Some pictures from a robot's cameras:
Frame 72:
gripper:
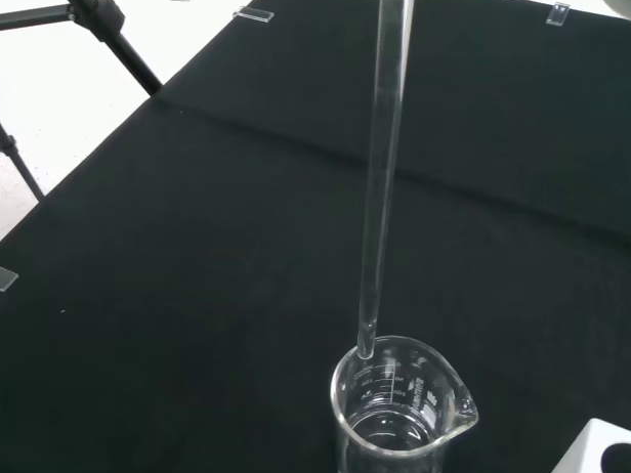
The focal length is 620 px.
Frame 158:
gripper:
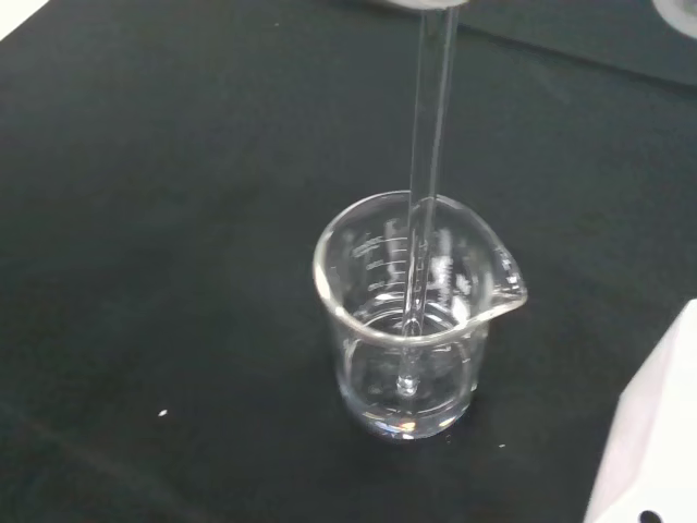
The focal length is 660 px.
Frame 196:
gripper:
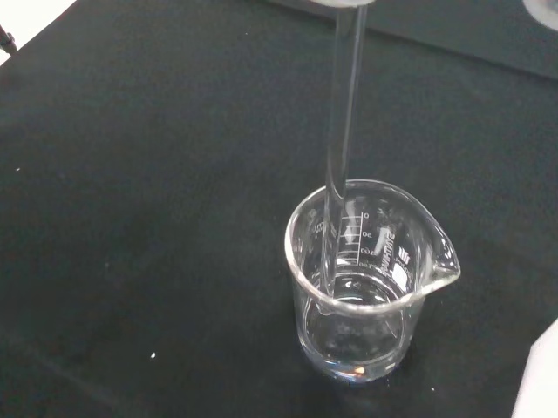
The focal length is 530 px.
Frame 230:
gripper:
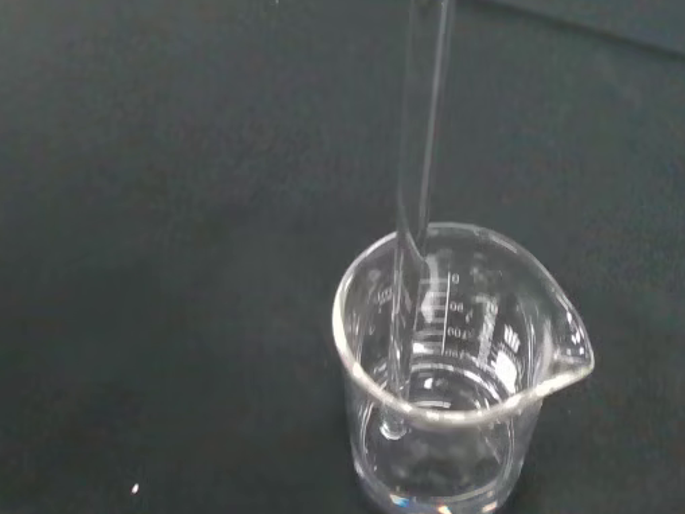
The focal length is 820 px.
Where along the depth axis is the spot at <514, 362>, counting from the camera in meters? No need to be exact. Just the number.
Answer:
0.29
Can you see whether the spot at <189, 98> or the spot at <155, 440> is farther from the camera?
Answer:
spot at <189, 98>
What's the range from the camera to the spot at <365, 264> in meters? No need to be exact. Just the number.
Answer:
0.26
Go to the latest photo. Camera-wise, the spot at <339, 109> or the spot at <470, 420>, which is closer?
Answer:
spot at <470, 420>
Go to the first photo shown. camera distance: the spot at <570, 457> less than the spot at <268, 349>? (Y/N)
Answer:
Y
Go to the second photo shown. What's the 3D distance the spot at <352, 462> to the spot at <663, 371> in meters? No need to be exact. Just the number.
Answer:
0.13
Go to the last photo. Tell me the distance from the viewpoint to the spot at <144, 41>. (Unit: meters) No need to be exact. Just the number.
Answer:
0.46
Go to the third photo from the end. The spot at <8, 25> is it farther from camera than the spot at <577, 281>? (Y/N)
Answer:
Y
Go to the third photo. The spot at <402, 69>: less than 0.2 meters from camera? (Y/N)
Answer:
N
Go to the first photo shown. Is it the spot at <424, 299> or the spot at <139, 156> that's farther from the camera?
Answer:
spot at <139, 156>
